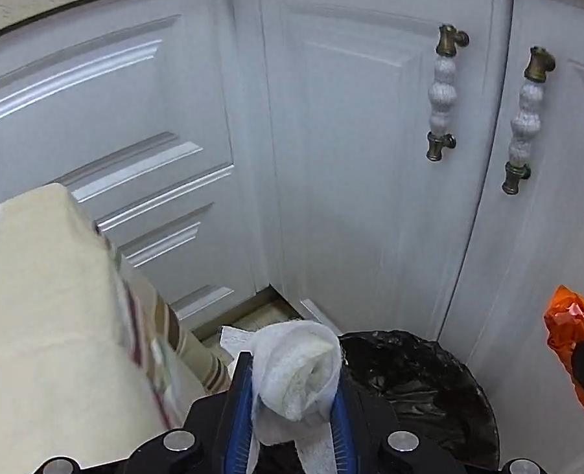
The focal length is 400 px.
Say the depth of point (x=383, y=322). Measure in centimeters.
55.7 cm
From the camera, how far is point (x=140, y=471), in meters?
0.062 m
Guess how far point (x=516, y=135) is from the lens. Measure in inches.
9.8 in
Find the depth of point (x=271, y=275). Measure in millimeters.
839 mm
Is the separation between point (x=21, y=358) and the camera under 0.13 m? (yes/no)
No
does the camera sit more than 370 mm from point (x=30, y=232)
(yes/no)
No
